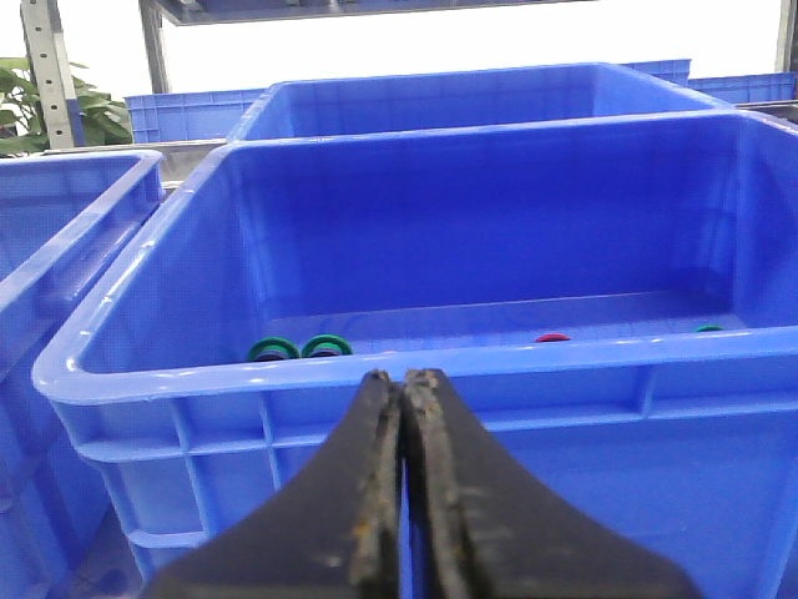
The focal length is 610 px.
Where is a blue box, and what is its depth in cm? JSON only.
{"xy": [378, 105], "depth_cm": 79.5}
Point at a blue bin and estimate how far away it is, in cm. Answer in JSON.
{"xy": [56, 502], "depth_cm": 29.9}
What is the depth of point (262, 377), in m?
0.20
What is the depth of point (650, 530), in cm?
25.2
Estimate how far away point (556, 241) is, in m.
0.53
